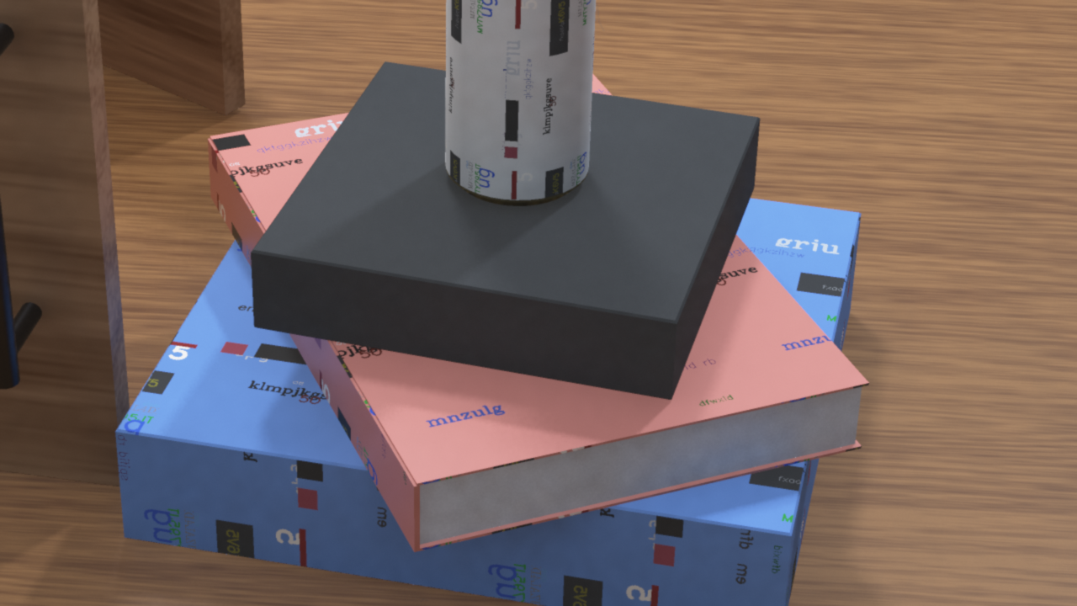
Input: Camera distance of the surface at (506, 533) (mm)? Tell me briefly.
Output: Close to 866 mm.
Input: From this vantage point, how far off is the surface at (297, 270) (mm)? Tell me briefly.
Output: About 867 mm.
Input: What's the distance from my viewpoint to the box at (509, 269) (mm)? Answer in a sentence.
Output: That's 861 mm.
Input: Is the separation between the surface at (817, 275) and the camera under 600 mm?
Output: no
Input: Estimate, in the real 3D scene, the distance from the box at (509, 269) to the surface at (741, 337). I need it in mm. Answer in a sentence.
Output: I'd say 91 mm.
Input: Along the viewing direction, how far away is the surface at (627, 347) (mm)? Tell me briefly.
Output: Approximately 847 mm.
Input: What's the camera's distance to the surface at (741, 337) (mm)? Tell me briefly.
Output: 889 mm, roughly.
